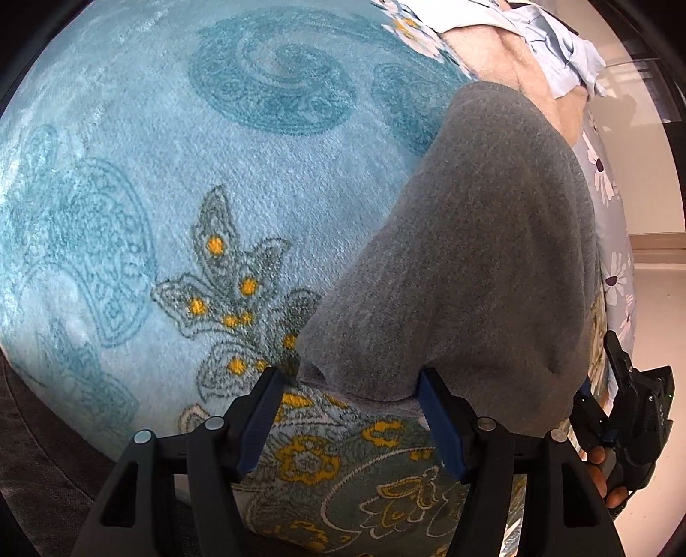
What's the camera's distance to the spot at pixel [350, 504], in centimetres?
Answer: 13.4
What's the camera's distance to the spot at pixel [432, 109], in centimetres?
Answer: 16.5
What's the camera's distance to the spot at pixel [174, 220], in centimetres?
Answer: 9.5
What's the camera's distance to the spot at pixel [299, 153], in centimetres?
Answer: 11.9
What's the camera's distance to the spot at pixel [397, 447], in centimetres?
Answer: 14.6
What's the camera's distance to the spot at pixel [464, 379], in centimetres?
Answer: 13.1
